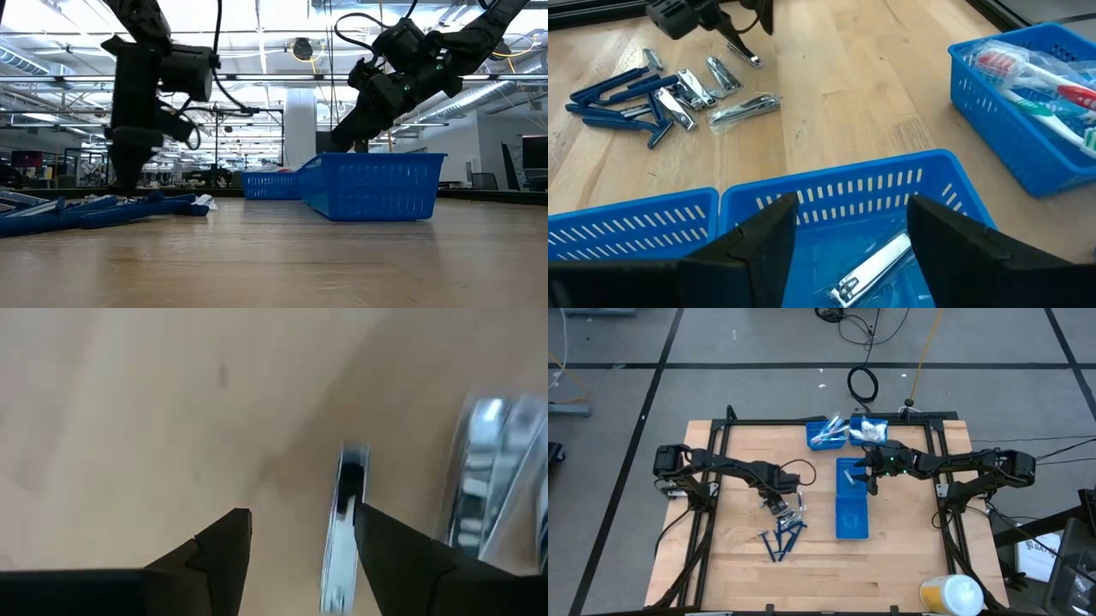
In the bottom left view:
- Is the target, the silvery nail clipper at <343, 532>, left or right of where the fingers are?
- right
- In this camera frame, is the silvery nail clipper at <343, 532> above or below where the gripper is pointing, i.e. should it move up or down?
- down
